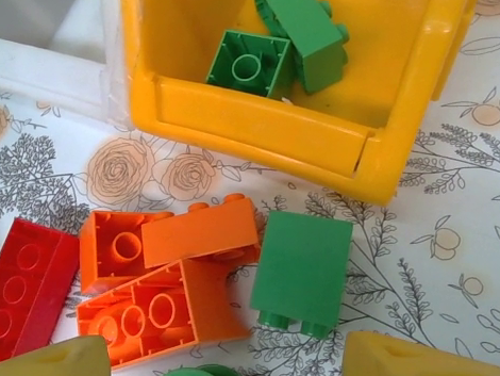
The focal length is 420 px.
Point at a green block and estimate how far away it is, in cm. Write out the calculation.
Location: (303, 271)
Endpoints: (292, 321), (312, 215)
Size in the image = √((312 − 292)² + (321 − 215)²) = 108 px
Actual size ≈ 3.9 cm
Distance from the camera = focal length × actual size / size in the image = 420 × 3.9 / 108 = 15.2 cm
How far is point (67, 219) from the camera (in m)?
0.224
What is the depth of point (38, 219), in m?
0.229
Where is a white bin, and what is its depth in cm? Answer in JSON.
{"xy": [17, 58], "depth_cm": 21.6}
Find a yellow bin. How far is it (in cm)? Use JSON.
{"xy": [229, 131], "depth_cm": 17.3}
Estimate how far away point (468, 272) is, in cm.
16.4
